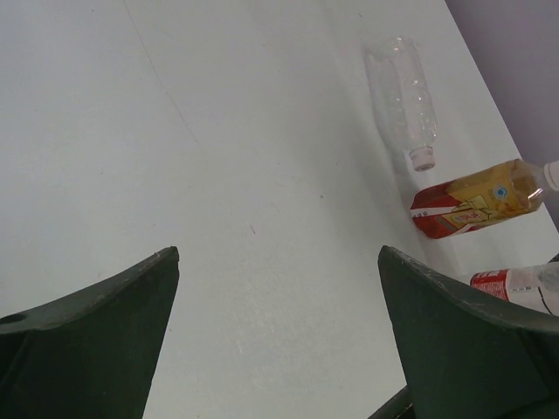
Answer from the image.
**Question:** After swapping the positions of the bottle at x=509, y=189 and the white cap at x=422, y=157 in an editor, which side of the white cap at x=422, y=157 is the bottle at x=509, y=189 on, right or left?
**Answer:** left

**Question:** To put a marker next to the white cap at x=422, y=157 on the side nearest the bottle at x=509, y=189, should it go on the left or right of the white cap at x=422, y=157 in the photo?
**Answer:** right

